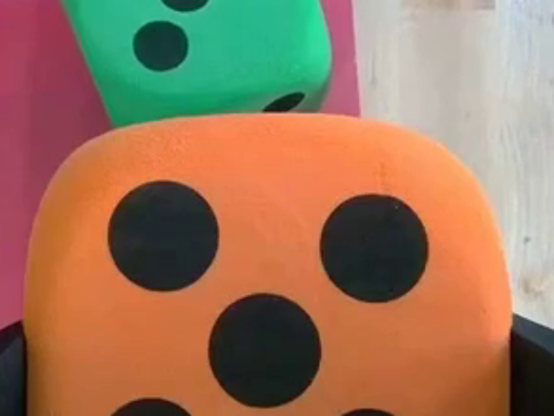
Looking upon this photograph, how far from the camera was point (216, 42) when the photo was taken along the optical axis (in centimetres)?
19.4

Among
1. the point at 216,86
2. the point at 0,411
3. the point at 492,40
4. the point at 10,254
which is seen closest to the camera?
the point at 0,411

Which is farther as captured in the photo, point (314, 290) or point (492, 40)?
point (492, 40)

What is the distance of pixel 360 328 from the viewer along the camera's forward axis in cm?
9.7

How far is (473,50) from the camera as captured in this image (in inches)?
11.52

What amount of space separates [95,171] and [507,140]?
228mm

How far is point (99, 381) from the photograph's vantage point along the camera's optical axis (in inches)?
3.62

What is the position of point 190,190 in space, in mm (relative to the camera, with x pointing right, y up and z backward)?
(-14, 3, -99)

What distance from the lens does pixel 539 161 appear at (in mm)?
284

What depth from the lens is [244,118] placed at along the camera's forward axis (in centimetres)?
10.4

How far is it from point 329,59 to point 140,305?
0.455 feet

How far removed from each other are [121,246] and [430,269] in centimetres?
4.9

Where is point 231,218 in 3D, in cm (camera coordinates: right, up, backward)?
(-0.7, -0.2, -9.9)

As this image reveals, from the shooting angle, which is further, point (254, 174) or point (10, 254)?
point (10, 254)

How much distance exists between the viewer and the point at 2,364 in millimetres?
84

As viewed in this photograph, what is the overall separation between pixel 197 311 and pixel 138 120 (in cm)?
11.1

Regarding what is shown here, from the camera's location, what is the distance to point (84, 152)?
10.2 centimetres

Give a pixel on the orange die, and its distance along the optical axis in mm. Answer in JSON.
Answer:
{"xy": [265, 348], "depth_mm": 95}
